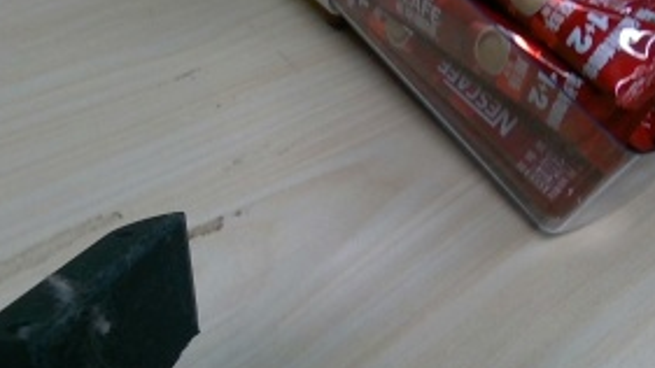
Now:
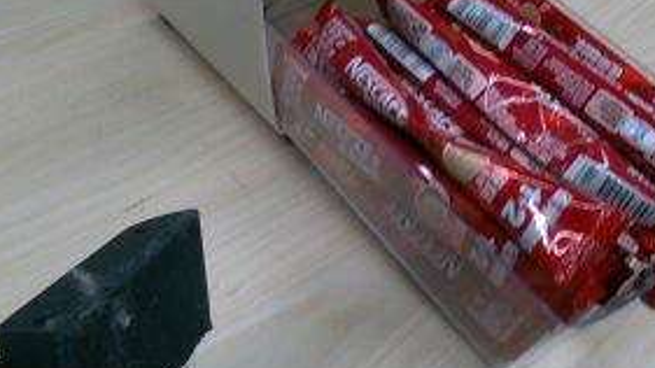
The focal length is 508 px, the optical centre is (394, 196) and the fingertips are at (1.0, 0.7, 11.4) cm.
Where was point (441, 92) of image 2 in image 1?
out of view
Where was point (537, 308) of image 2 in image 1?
[599, 138]
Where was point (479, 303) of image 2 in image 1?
[530, 160]
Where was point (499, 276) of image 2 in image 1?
[559, 114]
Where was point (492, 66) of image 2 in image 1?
out of view
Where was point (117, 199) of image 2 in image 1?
[169, 68]
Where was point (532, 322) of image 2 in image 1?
[587, 171]
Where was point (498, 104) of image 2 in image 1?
out of view
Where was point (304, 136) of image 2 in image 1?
[357, 7]
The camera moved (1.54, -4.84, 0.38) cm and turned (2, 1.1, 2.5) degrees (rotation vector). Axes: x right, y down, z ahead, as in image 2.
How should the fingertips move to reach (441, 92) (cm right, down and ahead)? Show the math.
Match in image 1: out of view, so can't triangulate
Estimated depth ≈ 19.6 cm
Right of the camera = (x − centre x) × depth ÷ focal length = (441 − 394) × 19.6 ÷ 508 = 1.8 cm
Down from the camera = (y − centre y) × depth ÷ focal length = (92 − 196) × 19.6 ÷ 508 = -4.0 cm
From the fingertips = (right, down, depth) − fingertips = (1.8, -4.0, 19.6) − (1.0, 0.7, 11.4) = (0.8, -4.7, 8.2) cm
Would closing now pinch that exact spot? no
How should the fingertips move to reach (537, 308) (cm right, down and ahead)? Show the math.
Match in image 1: (599, 138)
Lens distortion: small
With the camera's turn undone = (599, 138) rotated by (-2, -1.1, -2.5) degrees = (585, 148)
Parallax in y = 148 − 308 = -160 px
Pixels from centre = 148 − 196 = -48 px
Depth = (focal length × move down − pixels from centre × move ahead) ÷ parallax = (508 × (-4.84) − (-48) × 0.38) ÷ (-160) = (-2458.72 − (-18.24)) ÷ (-160) = -2440.48 ÷ (-160) = 15.3 cm
Right of the camera = (x − centre x) × depth ÷ focal length = (537 − 394) × 15.3 ÷ 508 = 4.3 cm
Down from the camera = (y − centre y) × depth ÷ focal length = (308 − 196) × 15.3 ÷ 508 = 3.4 cm
From the fingertips = (right, down, depth) − fingertips = (4.3, 3.4, 15.3) − (1.0, 0.7, 11.4) = (3.3, 2.7, 3.9) cm
Would closing now pinch that exact spot? no
